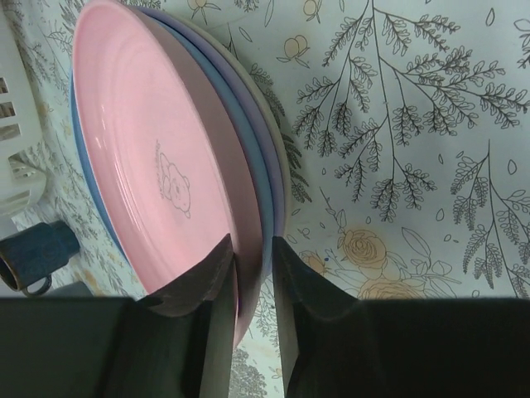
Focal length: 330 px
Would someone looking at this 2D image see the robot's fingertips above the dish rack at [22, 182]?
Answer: No.
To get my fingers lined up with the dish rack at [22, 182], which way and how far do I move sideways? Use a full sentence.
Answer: The lateral move that lines the hand up with the dish rack at [22, 182] is 10.3 inches left.
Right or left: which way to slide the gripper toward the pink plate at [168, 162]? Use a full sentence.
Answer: Horizontally, the pink plate at [168, 162] is offset from the gripper to the left.
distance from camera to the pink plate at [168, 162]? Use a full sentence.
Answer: The pink plate at [168, 162] is at a depth of 8.4 inches.
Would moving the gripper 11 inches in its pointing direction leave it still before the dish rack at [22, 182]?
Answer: No.
